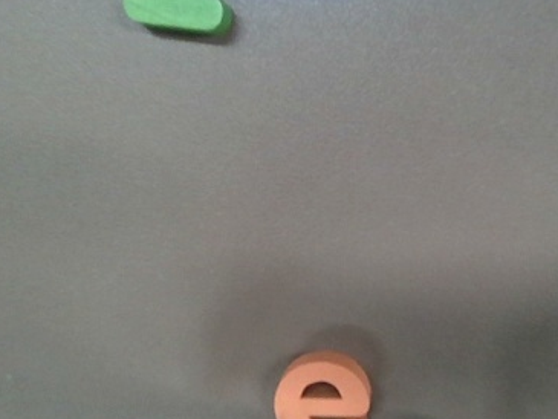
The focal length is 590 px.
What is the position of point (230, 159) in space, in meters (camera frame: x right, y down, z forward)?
(-0.012, -0.012, 0.155)

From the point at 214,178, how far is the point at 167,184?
0.50 inches

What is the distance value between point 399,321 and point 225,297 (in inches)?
1.84

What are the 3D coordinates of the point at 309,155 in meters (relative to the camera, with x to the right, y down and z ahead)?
(0.008, -0.014, 0.151)

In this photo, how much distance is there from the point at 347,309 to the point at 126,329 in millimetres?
61

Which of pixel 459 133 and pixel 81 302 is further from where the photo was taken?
pixel 81 302

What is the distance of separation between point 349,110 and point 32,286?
9.8cm

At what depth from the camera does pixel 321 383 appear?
157mm

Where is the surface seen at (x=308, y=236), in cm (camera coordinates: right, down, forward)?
(0.8, 0.7, 15.4)

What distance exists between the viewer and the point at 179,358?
6.48 inches

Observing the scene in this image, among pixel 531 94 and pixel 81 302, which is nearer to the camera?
pixel 531 94

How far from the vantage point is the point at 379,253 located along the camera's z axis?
0.151 meters

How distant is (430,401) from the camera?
0.503 feet

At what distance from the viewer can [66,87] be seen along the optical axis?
160mm

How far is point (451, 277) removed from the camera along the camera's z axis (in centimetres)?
14.8

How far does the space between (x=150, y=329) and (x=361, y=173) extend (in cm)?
7.1

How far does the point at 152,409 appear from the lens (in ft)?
0.551

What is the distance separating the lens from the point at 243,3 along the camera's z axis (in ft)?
0.490

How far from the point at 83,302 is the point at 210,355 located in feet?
0.123

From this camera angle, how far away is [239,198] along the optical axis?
156mm
